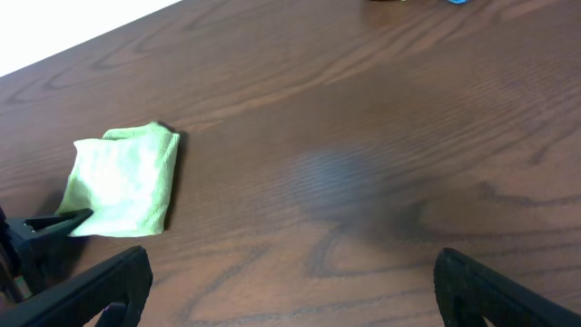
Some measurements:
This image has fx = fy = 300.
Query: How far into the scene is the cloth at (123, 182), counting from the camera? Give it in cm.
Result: 35.2cm
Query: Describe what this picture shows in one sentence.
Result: A folded pale green cloth lies on a dark brown wood-grain table, with a black device at the left edge and dark gripper fingers at the bottom corners.
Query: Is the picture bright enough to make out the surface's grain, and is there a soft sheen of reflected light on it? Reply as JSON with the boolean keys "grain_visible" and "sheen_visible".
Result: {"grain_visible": true, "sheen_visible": true}
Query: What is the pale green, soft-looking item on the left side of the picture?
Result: A folded cloth
